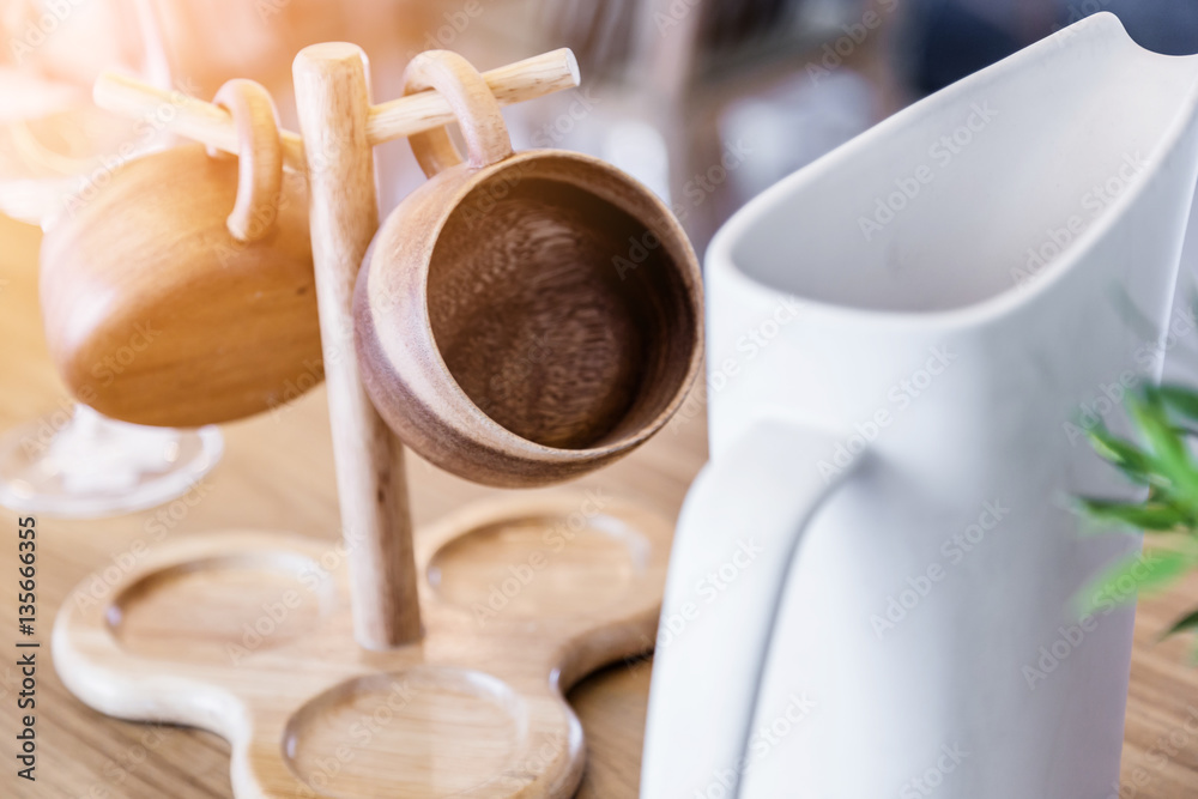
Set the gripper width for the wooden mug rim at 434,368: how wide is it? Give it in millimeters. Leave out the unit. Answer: 87
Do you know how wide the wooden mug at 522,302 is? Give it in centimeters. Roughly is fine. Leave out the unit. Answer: 10
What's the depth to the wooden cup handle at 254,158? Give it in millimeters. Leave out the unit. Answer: 476
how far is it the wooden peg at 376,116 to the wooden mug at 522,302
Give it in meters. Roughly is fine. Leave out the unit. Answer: 0.07
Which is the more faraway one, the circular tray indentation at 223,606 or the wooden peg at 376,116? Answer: circular tray indentation
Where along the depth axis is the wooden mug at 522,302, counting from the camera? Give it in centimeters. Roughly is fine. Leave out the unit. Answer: 51
